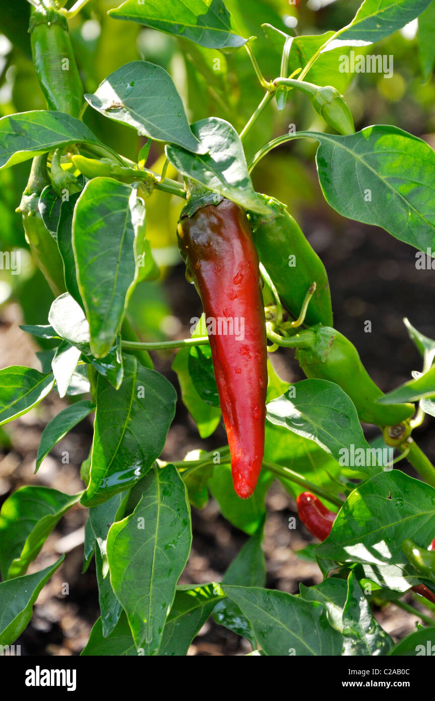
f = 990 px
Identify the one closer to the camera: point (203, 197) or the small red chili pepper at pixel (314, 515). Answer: Point (203, 197)
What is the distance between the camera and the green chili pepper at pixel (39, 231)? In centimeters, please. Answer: 42.7 cm
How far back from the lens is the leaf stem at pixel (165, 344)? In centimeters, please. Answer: 43.6 cm
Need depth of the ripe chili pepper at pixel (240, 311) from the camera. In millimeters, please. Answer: 407 mm
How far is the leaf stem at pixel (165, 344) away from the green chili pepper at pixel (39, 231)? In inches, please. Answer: 2.9 in
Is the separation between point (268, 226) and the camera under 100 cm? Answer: Yes
